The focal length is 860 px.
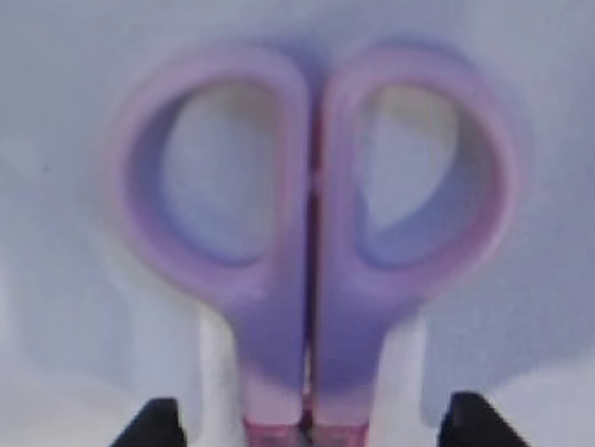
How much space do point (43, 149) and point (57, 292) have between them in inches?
0.87

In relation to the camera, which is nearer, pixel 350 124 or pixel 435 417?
pixel 350 124

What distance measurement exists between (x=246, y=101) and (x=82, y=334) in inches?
1.75

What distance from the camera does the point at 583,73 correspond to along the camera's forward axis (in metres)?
0.111

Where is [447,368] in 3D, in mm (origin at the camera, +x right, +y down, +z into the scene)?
(23, 22, 130)

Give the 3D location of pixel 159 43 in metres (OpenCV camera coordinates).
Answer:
(-0.017, -0.023, 0.111)

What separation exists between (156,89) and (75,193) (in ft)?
0.064

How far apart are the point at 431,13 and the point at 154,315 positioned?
5.8 cm

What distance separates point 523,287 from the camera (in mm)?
124

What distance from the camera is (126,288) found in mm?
126

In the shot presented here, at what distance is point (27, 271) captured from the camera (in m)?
0.126

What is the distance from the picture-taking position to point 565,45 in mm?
109

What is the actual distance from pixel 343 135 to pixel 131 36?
30 millimetres

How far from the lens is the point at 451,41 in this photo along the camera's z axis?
109 mm

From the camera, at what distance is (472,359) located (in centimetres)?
13.0

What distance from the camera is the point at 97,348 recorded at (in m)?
0.131

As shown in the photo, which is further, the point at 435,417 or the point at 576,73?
the point at 435,417

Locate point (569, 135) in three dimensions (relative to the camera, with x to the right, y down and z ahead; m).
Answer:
(0.036, -0.012, 0.114)

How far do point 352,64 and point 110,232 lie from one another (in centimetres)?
4.1

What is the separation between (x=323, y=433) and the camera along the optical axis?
0.129m
